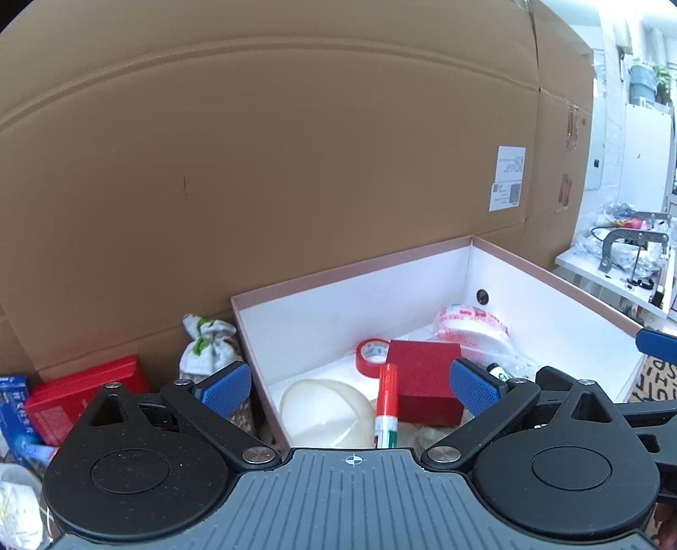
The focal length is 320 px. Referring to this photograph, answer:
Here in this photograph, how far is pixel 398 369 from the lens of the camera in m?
0.262

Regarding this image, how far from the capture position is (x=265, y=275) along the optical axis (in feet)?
0.891

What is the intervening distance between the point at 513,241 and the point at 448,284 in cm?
16.3

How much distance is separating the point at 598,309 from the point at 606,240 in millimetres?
437

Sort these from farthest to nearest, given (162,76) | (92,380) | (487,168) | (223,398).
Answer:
(487,168), (92,380), (162,76), (223,398)

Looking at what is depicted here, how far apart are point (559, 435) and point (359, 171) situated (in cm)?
26.1

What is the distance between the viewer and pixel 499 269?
0.358 meters

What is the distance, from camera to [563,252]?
63.3cm

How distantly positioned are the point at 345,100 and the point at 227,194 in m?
0.125

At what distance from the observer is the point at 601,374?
0.813 ft

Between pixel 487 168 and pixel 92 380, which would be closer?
pixel 92 380

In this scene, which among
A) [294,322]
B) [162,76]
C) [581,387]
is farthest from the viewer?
[294,322]

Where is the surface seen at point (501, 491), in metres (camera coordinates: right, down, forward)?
(0.027, 0.037, 0.043)

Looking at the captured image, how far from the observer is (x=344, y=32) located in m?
0.201

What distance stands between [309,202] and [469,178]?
0.668ft

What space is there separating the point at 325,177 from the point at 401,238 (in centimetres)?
11.5

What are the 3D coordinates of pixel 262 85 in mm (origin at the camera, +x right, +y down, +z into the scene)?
(-67, -152, 195)

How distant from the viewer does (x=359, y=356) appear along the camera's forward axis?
34.1 centimetres

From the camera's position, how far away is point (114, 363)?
0.715 ft

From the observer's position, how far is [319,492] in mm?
48

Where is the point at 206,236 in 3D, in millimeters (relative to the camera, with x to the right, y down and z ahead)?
(-115, -41, 229)

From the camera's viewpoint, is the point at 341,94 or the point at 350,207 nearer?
the point at 341,94
